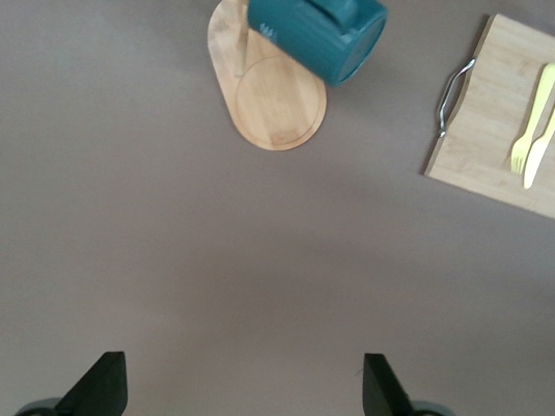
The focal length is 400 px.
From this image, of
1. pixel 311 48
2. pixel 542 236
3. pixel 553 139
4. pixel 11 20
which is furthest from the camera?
pixel 542 236

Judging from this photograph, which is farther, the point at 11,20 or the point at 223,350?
the point at 223,350

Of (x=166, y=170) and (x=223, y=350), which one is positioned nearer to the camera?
(x=166, y=170)

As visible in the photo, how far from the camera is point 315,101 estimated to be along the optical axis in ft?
1.912

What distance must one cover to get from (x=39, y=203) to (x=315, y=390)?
0.551 metres

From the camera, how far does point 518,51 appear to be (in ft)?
1.931

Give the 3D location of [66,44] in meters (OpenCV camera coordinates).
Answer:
(-0.283, -0.219, 0.539)

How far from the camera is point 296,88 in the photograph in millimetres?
577

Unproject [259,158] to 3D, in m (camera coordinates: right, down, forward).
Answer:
(-0.026, -0.073, 0.602)

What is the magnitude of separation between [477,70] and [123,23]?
19.61 inches

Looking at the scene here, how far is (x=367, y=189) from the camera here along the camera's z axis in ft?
2.068

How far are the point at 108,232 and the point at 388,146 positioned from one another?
1.460ft

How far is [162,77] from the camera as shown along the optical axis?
562mm

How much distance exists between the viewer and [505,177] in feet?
2.071

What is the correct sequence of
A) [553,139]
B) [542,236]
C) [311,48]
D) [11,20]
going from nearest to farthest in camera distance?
[311,48]
[11,20]
[553,139]
[542,236]

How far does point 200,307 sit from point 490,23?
1.977 ft

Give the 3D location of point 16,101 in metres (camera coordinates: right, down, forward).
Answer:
(-0.360, -0.147, 0.548)

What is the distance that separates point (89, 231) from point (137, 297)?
0.127m

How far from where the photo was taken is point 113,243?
1.995 ft

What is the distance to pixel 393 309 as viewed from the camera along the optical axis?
685 mm

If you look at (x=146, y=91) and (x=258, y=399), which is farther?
(x=258, y=399)

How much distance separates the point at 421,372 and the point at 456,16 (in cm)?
59.0

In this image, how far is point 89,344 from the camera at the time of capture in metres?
0.643
